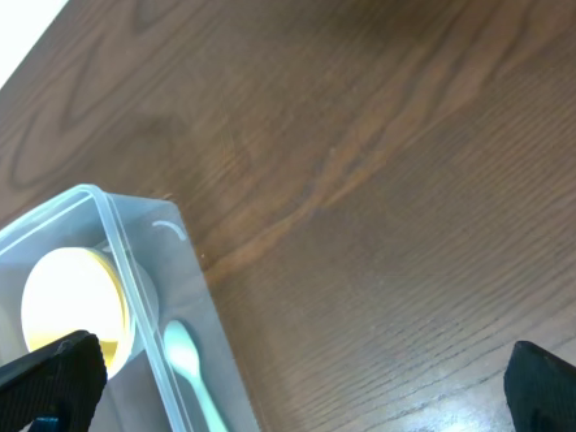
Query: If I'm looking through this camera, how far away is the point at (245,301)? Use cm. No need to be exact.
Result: 36
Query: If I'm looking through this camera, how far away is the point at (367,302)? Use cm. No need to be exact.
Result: 32
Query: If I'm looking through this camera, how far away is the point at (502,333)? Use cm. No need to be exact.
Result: 28
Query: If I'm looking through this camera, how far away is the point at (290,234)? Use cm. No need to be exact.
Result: 35
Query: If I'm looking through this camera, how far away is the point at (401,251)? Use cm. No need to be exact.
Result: 31
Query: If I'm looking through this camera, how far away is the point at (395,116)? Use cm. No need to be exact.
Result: 31
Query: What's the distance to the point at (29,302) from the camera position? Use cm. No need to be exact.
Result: 37
